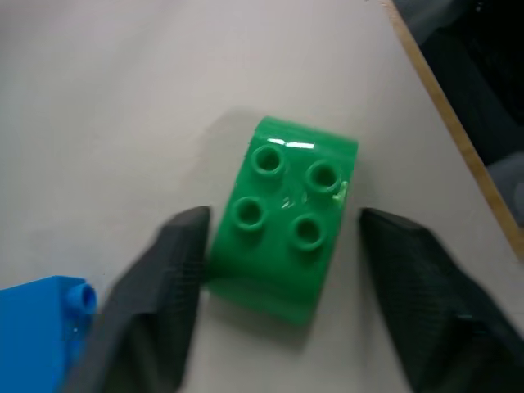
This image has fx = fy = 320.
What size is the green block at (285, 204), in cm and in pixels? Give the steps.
Real size ~ 5.4 cm
Edges: (253, 308), (310, 128)
Size in pixels = sqrt((310 - 253)**2 + (308 - 128)**2) = 189 px
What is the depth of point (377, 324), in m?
0.090
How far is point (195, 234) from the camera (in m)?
0.080
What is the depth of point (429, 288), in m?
0.066
